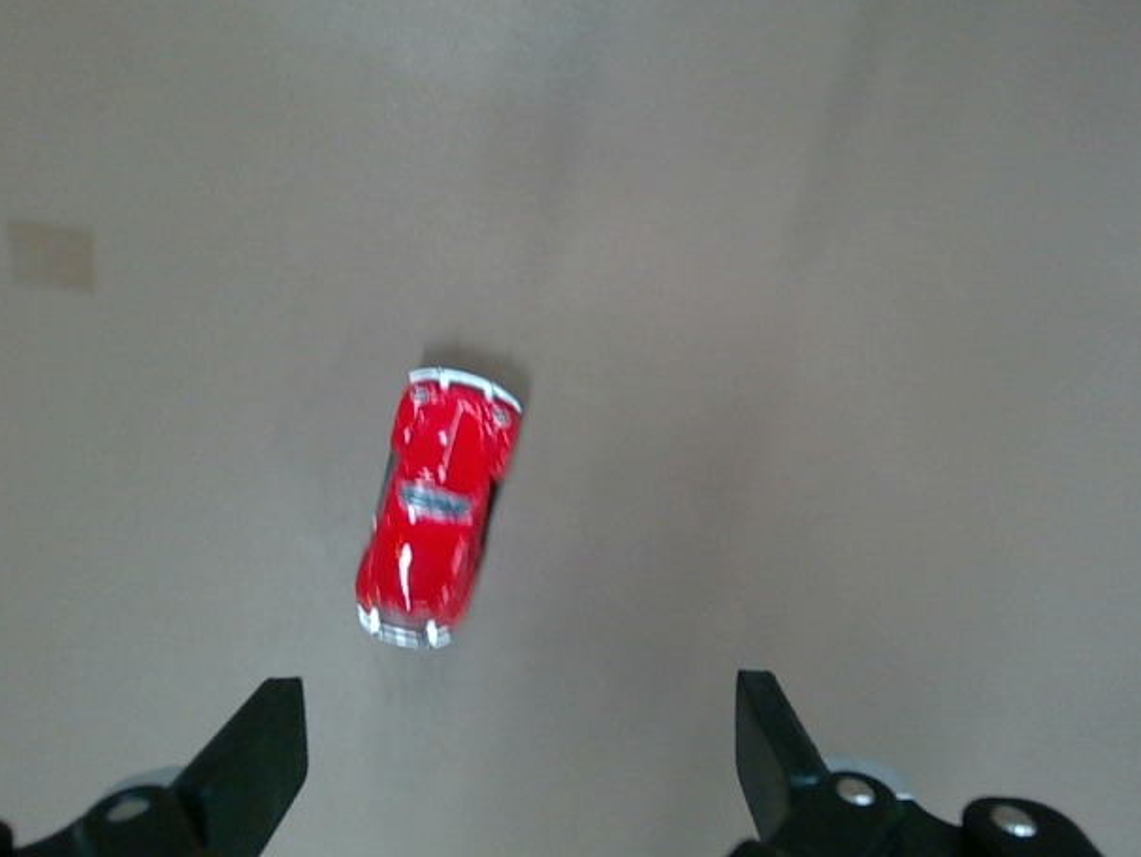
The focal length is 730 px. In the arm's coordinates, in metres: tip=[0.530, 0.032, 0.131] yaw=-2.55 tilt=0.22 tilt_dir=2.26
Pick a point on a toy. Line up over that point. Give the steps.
Toy: pixel (454, 437)
Spot straight below the gripper: (536, 472)
Error right in the image ≈ -0.027 m
Error up in the image ≈ 0.022 m
Image right, in the arm's axes = (cos(yaw), sin(yaw)) = (cos(-2.55), sin(-2.55)) = (-0.830, -0.558)
Image up, in the arm's axes = (-sin(yaw), cos(yaw)) = (0.558, -0.830)
Move = error right × image right + error up × image up = -0.027 × (-0.830, -0.558) + 0.022 × (0.558, -0.830) = (0.035, -0.003) m
Target = tip + move = (0.530, 0.032) + (0.035, -0.003) = (0.565, 0.029) m
Length of the move = √(0.035² + (-0.003)²) = 0.035 m
Lined up before the move (within 0.02 m)? 0.035 ≥ 0.02, so no
